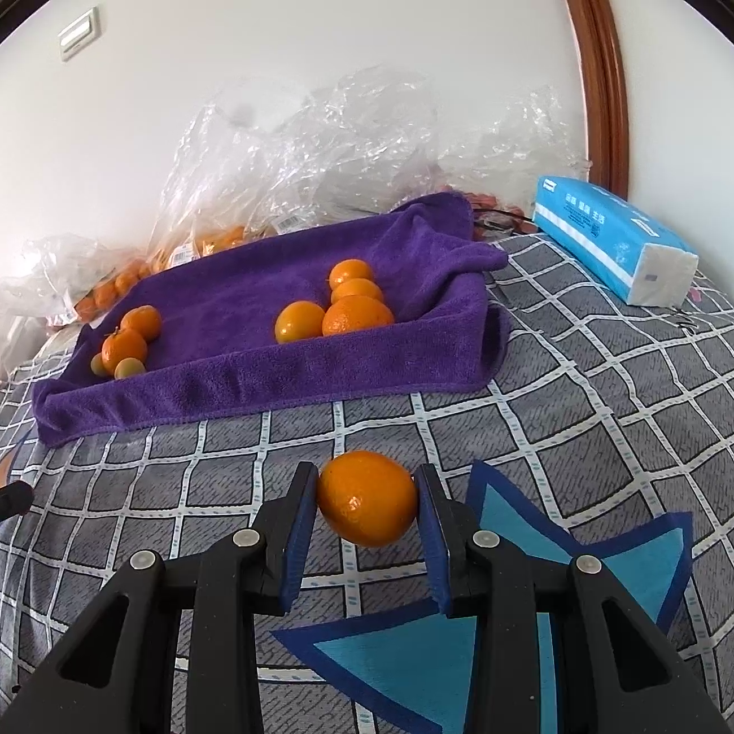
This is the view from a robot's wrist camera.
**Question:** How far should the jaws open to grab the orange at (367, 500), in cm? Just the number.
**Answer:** 3.2

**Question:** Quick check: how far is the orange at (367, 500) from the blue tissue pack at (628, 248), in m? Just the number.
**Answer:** 0.242

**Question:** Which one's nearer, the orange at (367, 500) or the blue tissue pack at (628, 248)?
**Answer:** orange

